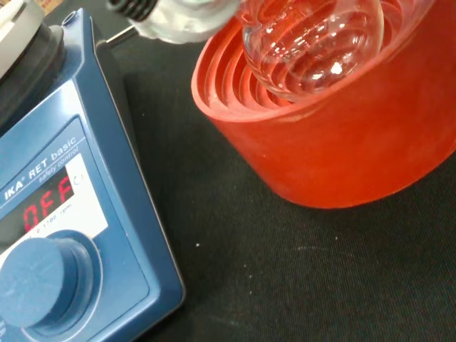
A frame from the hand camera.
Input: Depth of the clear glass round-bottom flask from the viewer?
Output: 150 millimeters or so.
